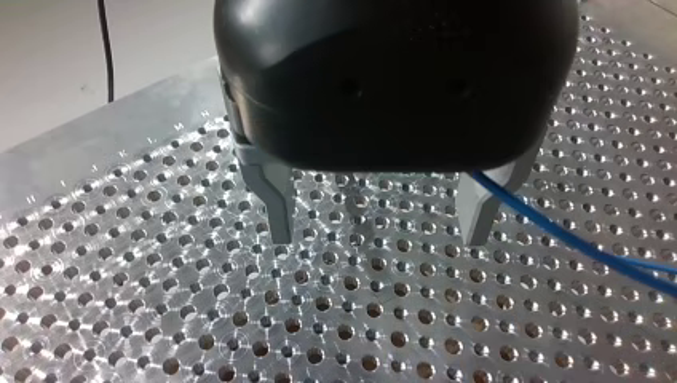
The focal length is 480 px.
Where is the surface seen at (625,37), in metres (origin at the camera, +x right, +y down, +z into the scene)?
(0.232, -0.140, 0.401)

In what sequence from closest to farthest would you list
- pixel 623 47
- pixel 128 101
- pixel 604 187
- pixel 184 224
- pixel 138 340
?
pixel 138 340, pixel 184 224, pixel 604 187, pixel 128 101, pixel 623 47

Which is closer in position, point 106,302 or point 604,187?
point 106,302

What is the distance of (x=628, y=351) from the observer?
25.5 centimetres

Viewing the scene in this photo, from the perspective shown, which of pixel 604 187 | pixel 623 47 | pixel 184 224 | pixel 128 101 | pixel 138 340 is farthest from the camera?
pixel 623 47

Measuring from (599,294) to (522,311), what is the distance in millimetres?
47

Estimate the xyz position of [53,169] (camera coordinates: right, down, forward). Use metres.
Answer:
(-0.186, -0.024, 0.312)

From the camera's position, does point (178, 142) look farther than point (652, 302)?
Yes

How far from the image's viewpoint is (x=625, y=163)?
0.329m

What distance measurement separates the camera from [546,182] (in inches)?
12.44

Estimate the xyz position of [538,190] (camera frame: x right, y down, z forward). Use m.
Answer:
(0.125, -0.010, 0.312)

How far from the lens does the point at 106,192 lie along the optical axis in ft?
0.998

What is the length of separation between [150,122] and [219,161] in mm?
62

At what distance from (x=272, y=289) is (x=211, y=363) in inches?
1.92

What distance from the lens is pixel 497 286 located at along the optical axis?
0.274 meters

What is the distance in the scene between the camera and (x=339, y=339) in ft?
0.841

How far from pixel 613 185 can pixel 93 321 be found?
32.2 centimetres

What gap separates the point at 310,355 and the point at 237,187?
0.117 meters

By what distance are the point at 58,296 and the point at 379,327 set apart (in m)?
0.176

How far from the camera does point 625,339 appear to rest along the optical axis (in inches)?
10.22

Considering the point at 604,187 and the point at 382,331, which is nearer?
the point at 382,331

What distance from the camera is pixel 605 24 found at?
16.14 inches

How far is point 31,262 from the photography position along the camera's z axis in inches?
10.88
